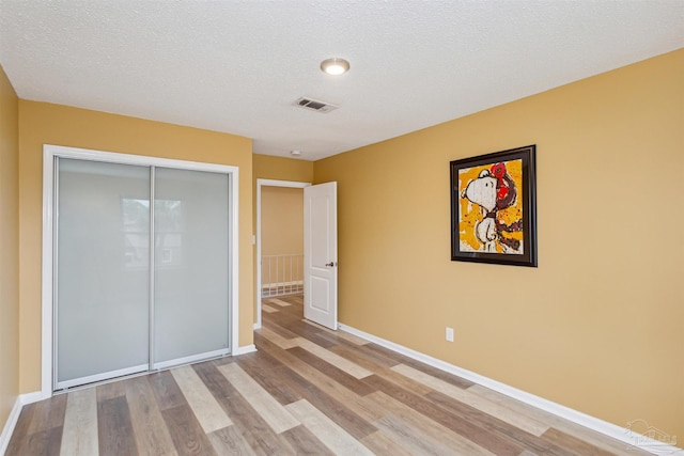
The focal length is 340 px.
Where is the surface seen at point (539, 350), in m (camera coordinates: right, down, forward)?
(1.55, 0.97, 2.64)

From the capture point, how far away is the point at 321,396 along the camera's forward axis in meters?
2.83

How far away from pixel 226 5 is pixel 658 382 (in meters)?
3.26

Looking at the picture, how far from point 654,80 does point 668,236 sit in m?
0.97

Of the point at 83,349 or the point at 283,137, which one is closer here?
the point at 83,349

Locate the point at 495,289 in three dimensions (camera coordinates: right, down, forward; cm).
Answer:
(134, 54, 294)

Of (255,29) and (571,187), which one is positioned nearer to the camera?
(255,29)

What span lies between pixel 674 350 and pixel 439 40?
2.32 m

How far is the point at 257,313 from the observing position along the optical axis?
4.85m

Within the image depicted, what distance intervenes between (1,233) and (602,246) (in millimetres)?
4005

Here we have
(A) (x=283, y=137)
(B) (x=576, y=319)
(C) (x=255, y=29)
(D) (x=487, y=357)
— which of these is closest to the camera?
(C) (x=255, y=29)

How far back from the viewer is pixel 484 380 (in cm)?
300

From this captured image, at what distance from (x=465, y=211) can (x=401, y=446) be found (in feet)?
6.47

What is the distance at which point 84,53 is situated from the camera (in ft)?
6.72

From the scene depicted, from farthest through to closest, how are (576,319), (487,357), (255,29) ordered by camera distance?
(487,357) > (576,319) > (255,29)

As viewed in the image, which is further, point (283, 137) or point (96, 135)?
point (283, 137)

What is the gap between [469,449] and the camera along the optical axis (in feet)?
7.07

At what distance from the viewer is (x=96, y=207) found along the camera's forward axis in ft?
10.00

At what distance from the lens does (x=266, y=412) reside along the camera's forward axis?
2.58m

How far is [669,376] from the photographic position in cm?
204

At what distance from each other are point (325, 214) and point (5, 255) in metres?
3.24

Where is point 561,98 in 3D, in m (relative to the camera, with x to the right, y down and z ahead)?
(1.64, -0.96, 2.50)

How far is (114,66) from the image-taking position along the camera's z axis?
2207 mm
